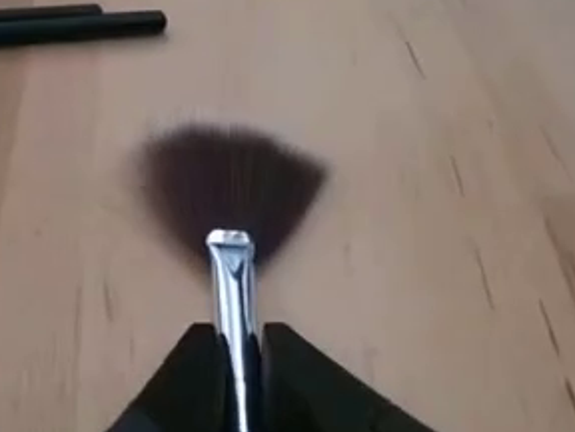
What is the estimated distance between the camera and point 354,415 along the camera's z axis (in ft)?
0.240

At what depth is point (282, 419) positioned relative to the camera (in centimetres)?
8.2

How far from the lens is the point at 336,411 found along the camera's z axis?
0.074 metres

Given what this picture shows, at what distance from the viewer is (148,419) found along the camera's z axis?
6.9cm
